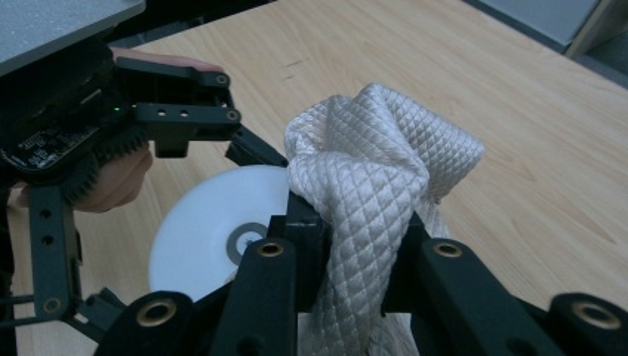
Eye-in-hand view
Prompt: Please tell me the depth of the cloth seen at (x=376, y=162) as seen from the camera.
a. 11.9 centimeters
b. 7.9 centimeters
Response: b. 7.9 centimeters

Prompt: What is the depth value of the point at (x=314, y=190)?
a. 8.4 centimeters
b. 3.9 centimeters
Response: a. 8.4 centimeters

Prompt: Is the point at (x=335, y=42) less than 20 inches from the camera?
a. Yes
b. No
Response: a. Yes

